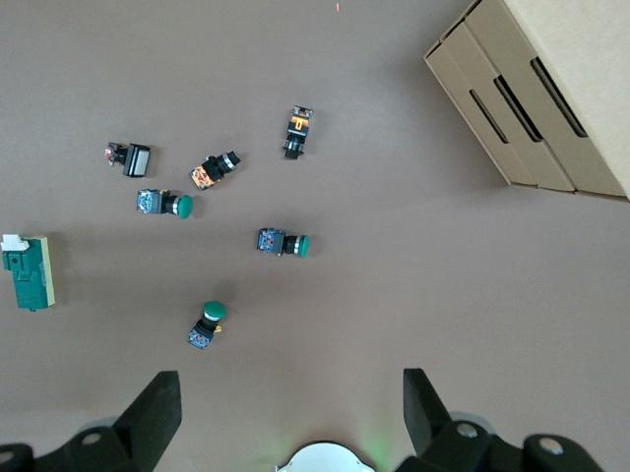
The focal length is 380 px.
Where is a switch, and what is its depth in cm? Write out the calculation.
Position in the image: (29, 271)
Edges: (23, 236), (34, 311)
Span in the image = √((34 - 23)² + (311 - 236)²) = 76 px
Physical span ≈ 12.9 cm
Distance from the camera = focal length × physical span / span in the image = 380 × 12.9 / 76 = 64.5 cm
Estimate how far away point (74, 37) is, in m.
0.576
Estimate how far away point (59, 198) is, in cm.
62.7
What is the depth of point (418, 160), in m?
0.600
